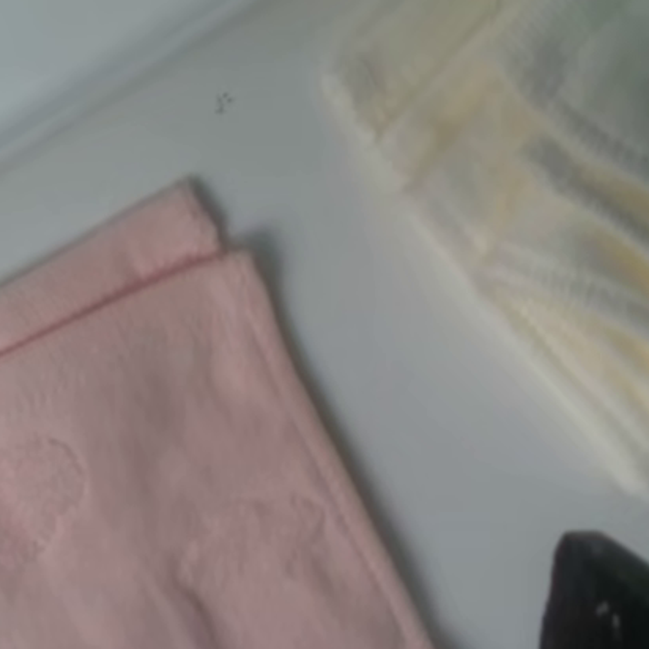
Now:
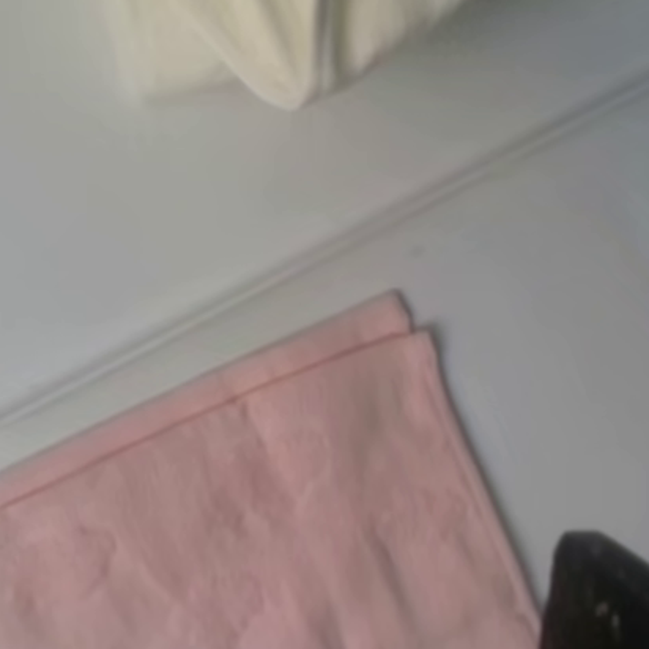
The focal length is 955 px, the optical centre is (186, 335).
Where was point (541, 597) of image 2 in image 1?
[443, 633]
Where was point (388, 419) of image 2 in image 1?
[188, 401]
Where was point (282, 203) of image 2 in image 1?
out of view
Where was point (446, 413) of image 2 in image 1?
[287, 380]
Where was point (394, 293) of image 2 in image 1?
[189, 185]
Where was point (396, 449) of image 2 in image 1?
[204, 447]
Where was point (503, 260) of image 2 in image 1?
[381, 106]
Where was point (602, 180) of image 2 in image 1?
out of view
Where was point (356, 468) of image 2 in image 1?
[139, 485]
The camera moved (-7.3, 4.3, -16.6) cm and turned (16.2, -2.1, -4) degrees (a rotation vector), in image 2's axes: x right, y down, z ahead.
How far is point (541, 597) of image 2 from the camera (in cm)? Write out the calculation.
Match in image 1: (443, 633)
Lens distortion: small
Corrected for the turn = (443, 633) rotated by (-16.2, 2.1, 4) degrees = (487, 996)
Disparity in y = 996 - 597 = 399 px
Pixels from centre = 996 - 335 = 661 px
Depth = (focal length × move down - pixels from centre × move ahead) / disparity = (955 × 4.3 - 661 × (-16.6)) / 399 = (4106.5 - (-10972.6)) / 399 = 15079.1 / 399 = 37.8 cm
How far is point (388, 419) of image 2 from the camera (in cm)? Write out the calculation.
Match in image 1: (188, 401)
Lens distortion: small
Corrected for the turn = (188, 401) rotated by (-16.2, 2.1, 4) degrees = (210, 687)
Disparity in y = 687 - 419 = 268 px
Pixels from centre = 687 - 335 = 352 px
Depth = (focal length × move down - pixels from centre × move ahead) / disparity = (955 × 4.3 - 352 × (-16.6)) / 268 = (4106.5 - (-5843.2)) / 268 = 9949.7 / 268 = 37.1 cm
